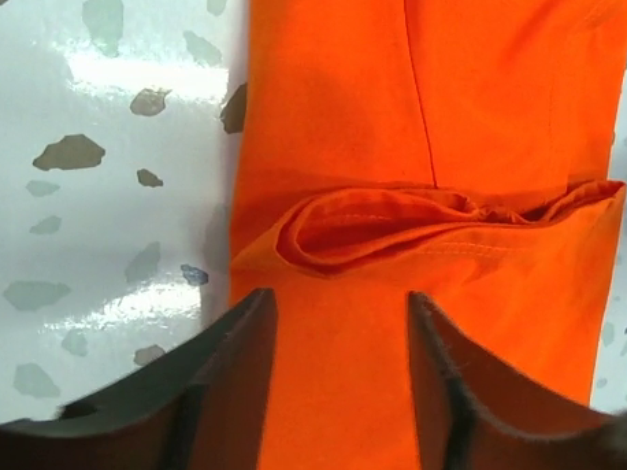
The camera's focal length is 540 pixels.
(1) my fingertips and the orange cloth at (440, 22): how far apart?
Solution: Estimated at 4.9 inches.
